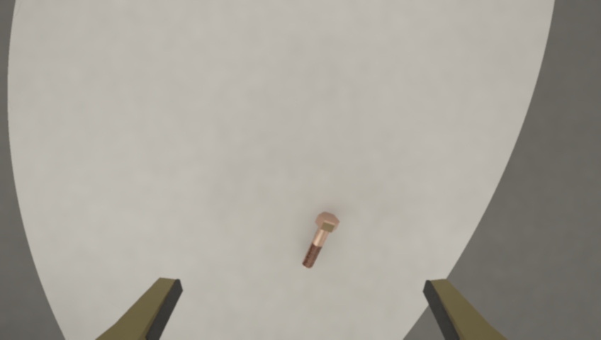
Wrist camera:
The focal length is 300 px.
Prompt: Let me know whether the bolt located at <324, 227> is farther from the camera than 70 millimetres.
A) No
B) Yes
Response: B

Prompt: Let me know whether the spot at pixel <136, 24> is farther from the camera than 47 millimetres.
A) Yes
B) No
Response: A

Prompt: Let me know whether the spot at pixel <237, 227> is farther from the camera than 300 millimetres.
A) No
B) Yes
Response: A

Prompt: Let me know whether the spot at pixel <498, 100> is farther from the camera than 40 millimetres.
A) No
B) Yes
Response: B

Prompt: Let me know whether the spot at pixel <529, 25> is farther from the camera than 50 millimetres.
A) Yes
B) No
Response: A

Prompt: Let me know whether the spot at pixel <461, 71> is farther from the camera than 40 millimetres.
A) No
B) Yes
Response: B

